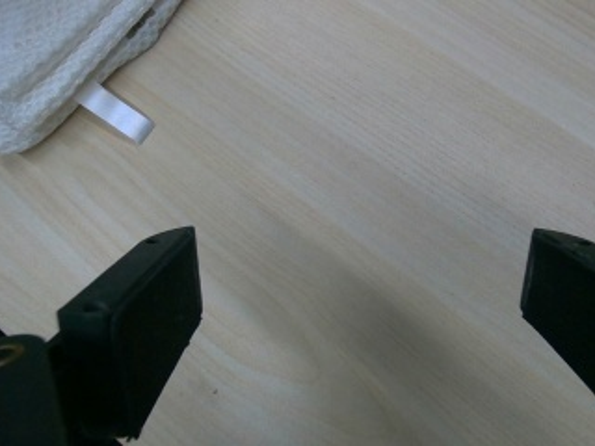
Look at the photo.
Camera-to-point at (393, 288) range? around 14.4 centimeters
What depth does the camera see the point at (140, 383) at? around 6.9 centimeters
I want the one farther from the camera, the point at (374, 209) or the point at (92, 393). the point at (374, 209)
Measure the point at (413, 114) to the point at (92, 393), straight line. around 13.7 centimeters
Please tell me the depth of the point at (224, 196) as seen from the camera. around 15.8 centimeters
distance from camera to the point at (136, 28)? around 17.1 centimeters
